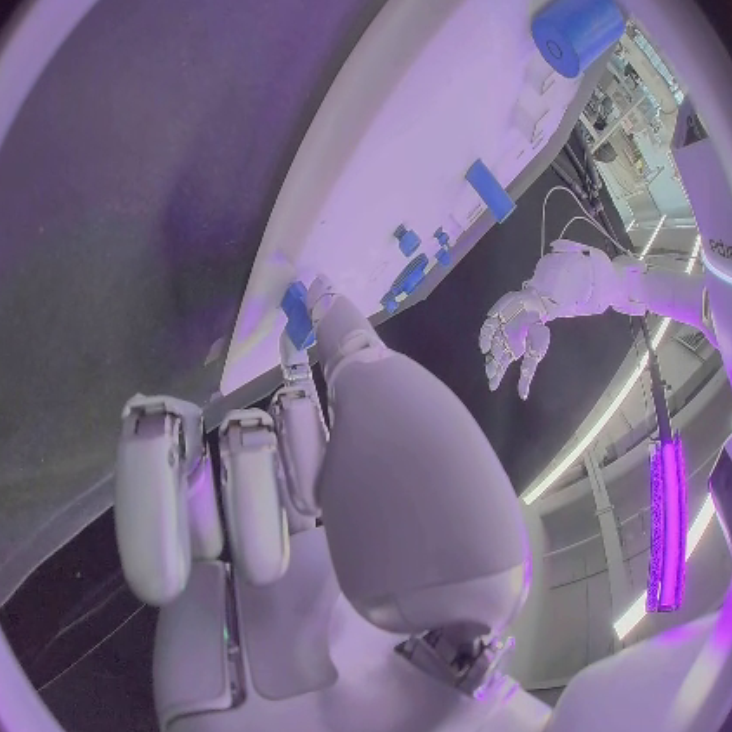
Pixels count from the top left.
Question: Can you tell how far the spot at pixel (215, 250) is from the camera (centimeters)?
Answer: roughly 7.3 cm

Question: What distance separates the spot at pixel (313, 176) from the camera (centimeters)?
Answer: roughly 7.1 cm

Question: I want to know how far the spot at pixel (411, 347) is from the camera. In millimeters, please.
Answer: roughly 1179 mm

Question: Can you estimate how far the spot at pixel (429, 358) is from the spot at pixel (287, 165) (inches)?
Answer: roughly 45.6 in

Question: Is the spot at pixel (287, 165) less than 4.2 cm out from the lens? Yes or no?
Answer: no

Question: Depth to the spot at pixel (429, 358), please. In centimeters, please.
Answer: roughly 117.5 cm

